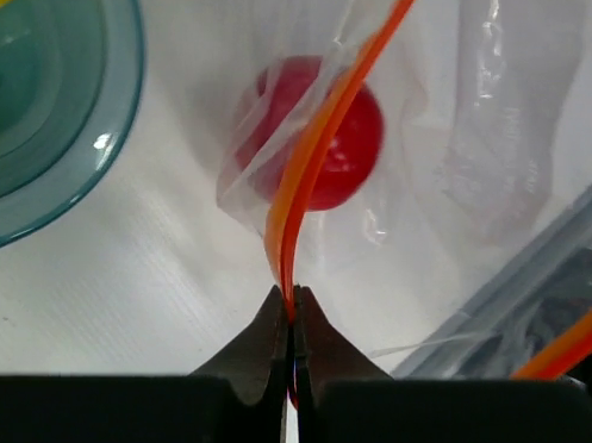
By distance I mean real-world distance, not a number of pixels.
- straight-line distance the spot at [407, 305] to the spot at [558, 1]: 29.5 cm
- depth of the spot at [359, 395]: 3.3 cm
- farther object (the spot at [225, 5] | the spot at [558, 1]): The spot at [558, 1]
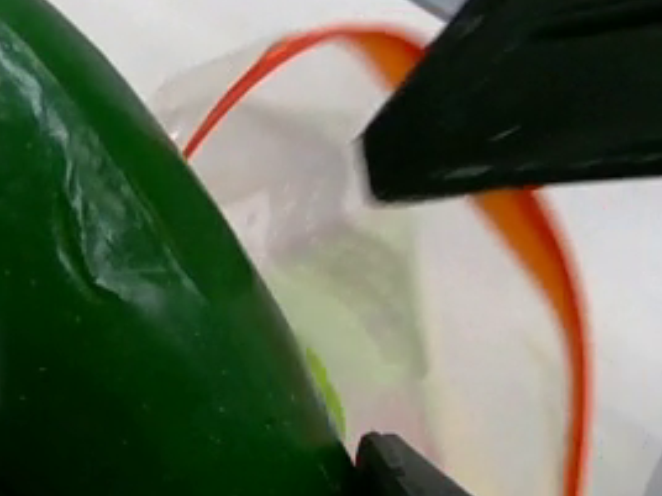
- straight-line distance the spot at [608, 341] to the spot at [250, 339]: 43.8 cm
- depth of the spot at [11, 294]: 9.8 cm
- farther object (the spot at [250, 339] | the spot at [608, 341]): The spot at [608, 341]
